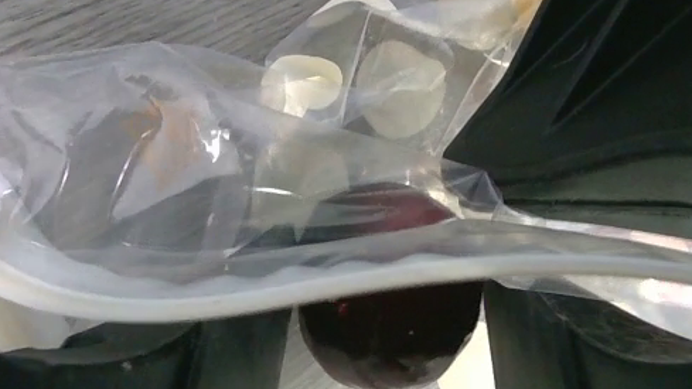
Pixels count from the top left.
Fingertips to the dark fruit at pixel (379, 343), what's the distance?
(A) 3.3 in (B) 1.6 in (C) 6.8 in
(B) 1.6 in
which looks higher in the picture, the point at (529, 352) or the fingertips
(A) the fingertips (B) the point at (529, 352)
(A) the fingertips
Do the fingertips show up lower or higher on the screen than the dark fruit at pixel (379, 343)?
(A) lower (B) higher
(B) higher
